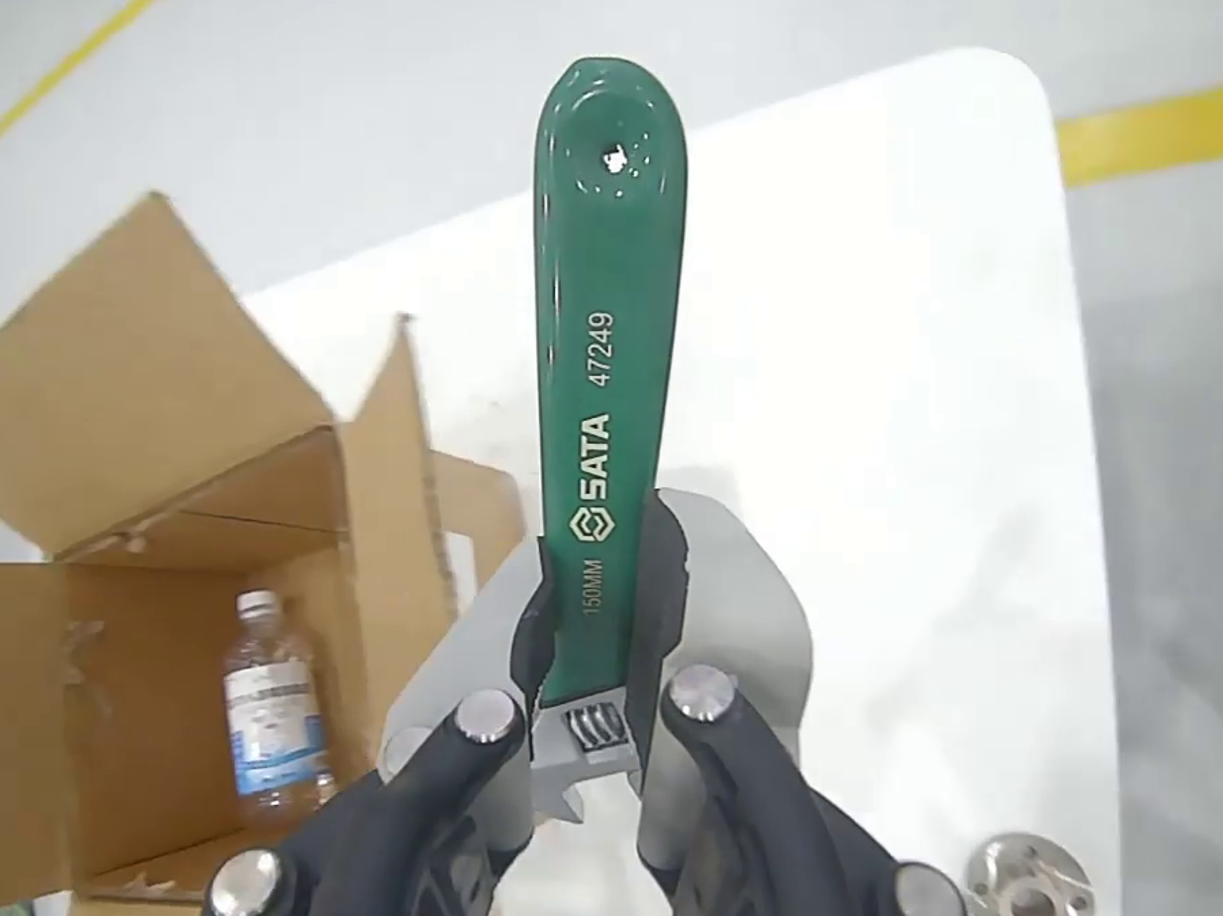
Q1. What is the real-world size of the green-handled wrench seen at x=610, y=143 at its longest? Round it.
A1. Around 4 in.

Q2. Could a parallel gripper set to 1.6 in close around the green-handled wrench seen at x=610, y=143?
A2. Yes.

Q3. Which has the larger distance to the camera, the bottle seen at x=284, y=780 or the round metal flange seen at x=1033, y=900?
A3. The bottle.

